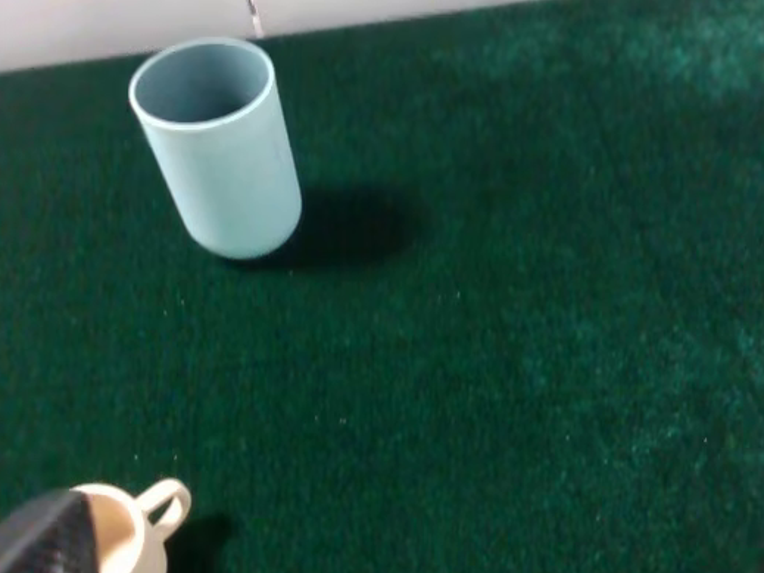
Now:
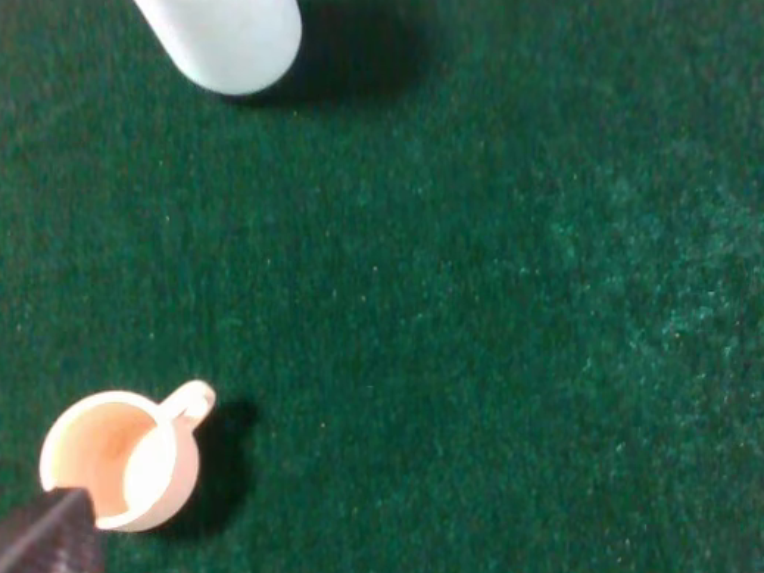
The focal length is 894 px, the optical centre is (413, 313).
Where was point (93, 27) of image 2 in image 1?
[121, 213]
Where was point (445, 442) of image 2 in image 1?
[420, 553]
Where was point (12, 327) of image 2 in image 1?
[2, 451]
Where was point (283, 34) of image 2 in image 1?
[286, 202]
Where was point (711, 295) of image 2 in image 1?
[677, 416]
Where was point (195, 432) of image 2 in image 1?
[166, 542]
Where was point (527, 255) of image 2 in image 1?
[500, 383]
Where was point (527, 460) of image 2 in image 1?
[504, 569]
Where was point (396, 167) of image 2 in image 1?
[379, 313]
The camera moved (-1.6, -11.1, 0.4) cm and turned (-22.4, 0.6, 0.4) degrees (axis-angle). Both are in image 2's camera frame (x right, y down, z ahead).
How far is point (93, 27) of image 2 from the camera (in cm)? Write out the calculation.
Same point in image 1: (121, 213)
Lens distortion: small
Corrected for the turn = (121, 213) rotated by (22.4, -0.6, -0.4) degrees = (69, -177)
Disparity in y = -177 - 27 = -204 px
Pixels from centre = -177 - 313 = -490 px
Depth = (focal length * move down - pixels from centre * move ahead) / disparity = (894 * (-11.1) - (-490) * 0.4) / (-204) = (-9923.4 - (-196)) / (-204) = -9727.4 / (-204) = 47.7 cm
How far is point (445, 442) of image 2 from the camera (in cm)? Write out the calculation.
Same point in image 1: (420, 553)
Lens distortion: small
Corrected for the turn = (420, 553) rotated by (22.4, -0.6, -0.4) degrees = (411, 197)
Disparity in y = 197 - 442 = -245 px
Pixels from centre = 197 - 313 = -116 px
Depth = (focal length * move down - pixels from centre * move ahead) / disparity = (894 * (-11.1) - (-116) * 0.4) / (-245) = (-9923.4 - (-46.4)) / (-245) = -9877 / (-245) = 40.3 cm
